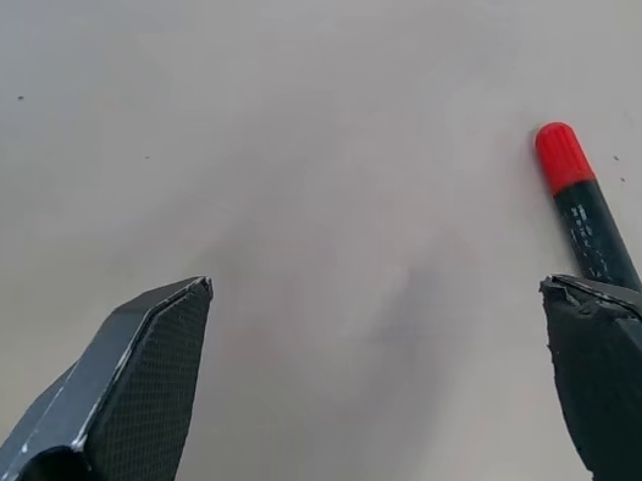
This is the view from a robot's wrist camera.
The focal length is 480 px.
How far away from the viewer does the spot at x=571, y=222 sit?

Somewhere near 18.5 centimeters.

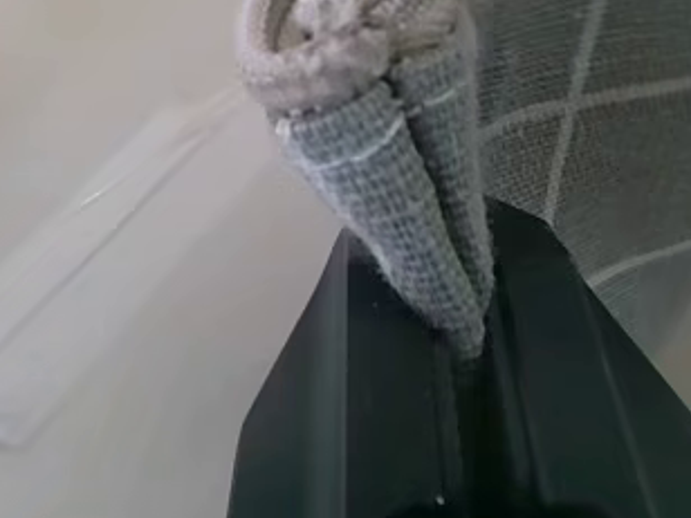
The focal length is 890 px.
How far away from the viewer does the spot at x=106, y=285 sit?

Somewhere near 24.6 centimeters.

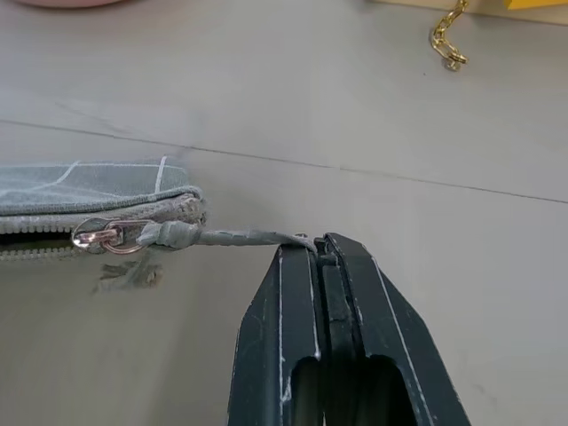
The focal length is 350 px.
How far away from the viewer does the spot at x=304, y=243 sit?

Somewhere near 8.2 centimeters.

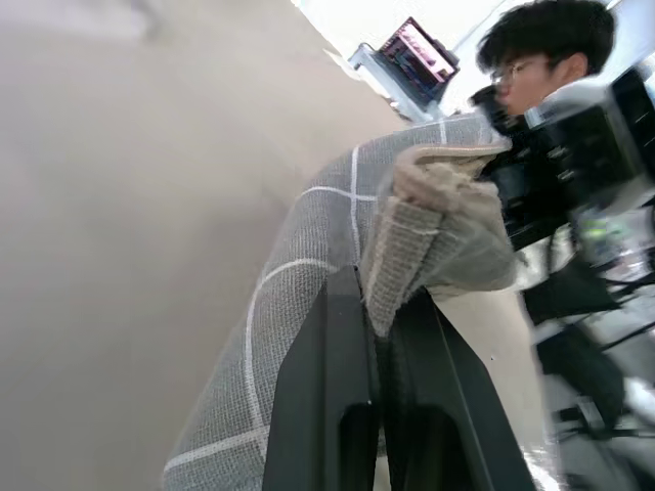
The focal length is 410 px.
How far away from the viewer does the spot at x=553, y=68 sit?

Somewhere near 81.5 centimeters.

